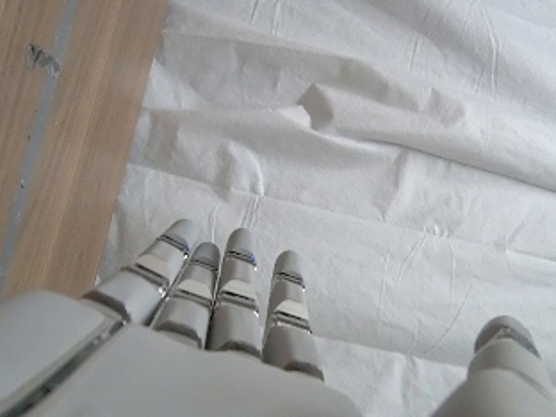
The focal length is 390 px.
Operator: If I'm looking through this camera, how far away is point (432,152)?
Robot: Estimated at 0.629 m.
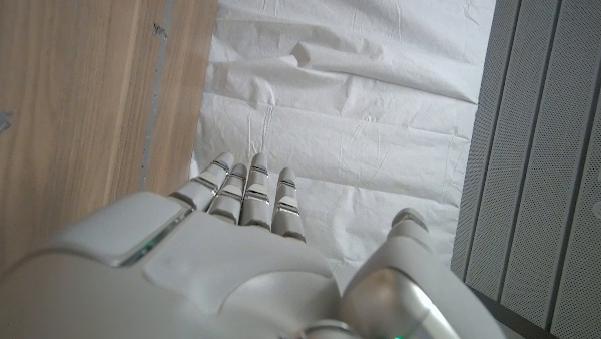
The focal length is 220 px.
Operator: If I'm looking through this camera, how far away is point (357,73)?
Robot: Estimated at 0.655 m.
